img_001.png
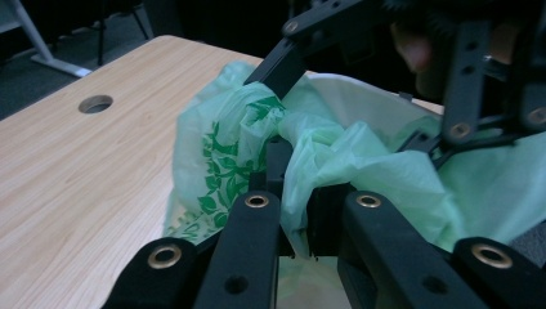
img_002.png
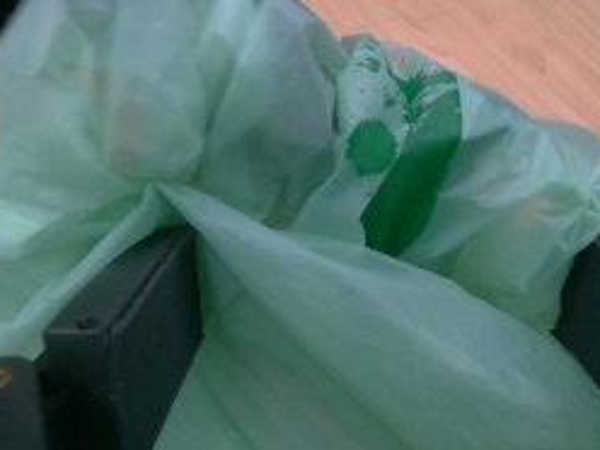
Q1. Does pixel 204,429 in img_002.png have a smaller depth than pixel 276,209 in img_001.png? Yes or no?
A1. no

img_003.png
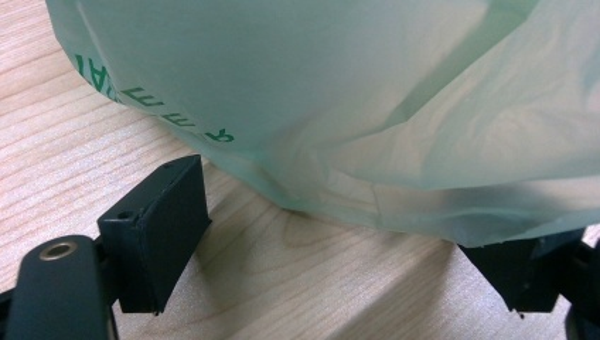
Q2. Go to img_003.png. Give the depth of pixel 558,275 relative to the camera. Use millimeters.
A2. 67

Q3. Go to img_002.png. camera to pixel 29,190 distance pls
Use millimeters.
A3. 91

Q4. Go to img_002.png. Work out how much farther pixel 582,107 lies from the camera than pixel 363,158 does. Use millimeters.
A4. 289

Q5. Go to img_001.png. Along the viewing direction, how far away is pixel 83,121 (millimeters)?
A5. 402

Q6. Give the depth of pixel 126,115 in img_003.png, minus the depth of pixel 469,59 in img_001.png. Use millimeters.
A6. 30

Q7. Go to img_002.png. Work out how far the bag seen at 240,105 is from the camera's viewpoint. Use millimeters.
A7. 79

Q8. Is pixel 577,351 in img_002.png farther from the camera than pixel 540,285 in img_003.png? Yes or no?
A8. yes

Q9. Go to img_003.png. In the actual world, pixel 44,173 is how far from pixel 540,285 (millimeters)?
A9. 153

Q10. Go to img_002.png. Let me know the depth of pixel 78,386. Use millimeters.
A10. 66

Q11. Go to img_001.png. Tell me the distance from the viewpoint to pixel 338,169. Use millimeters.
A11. 86

